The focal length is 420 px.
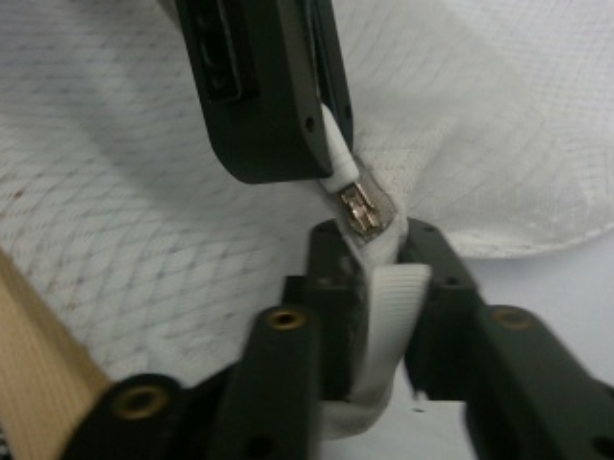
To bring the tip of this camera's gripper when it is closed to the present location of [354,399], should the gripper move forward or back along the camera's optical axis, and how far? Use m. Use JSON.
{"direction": "back", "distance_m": 0.027}

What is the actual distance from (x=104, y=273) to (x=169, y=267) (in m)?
0.019

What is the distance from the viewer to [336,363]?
0.076 m

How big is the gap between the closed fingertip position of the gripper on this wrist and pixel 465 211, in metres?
0.055

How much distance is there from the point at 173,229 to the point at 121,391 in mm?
89

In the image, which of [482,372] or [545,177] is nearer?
[482,372]

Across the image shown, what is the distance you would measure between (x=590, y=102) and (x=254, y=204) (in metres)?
0.162

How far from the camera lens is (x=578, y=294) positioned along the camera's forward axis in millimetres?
145

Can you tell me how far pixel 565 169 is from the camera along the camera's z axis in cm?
15.8

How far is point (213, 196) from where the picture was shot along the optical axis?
0.149m

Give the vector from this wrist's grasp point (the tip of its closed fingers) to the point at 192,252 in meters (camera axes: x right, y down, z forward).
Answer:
(-0.054, 0.001, 0.030)

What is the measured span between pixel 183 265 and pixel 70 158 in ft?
0.176

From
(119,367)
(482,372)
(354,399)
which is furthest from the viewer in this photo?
(119,367)

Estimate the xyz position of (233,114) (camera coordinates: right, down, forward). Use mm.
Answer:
(-17, -27, 97)

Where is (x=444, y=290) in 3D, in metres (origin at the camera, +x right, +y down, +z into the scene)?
(0.024, 0.011, 0.072)

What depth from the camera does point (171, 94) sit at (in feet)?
0.511

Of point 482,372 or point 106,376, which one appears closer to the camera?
point 482,372

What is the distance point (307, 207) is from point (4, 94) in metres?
0.110

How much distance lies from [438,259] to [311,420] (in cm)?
4.4

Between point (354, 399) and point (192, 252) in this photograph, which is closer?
point (354, 399)

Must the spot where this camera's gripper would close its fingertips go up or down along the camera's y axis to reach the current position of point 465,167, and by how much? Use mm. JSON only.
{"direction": "up", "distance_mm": 29}

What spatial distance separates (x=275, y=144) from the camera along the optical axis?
0.290 feet

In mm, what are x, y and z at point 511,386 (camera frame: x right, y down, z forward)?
(28, 21, 54)

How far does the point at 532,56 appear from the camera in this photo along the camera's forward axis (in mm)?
189

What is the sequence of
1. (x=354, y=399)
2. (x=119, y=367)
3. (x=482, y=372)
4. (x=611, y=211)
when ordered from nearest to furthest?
(x=482, y=372), (x=354, y=399), (x=119, y=367), (x=611, y=211)

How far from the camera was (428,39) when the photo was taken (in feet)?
0.523

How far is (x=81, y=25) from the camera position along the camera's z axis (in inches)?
6.19
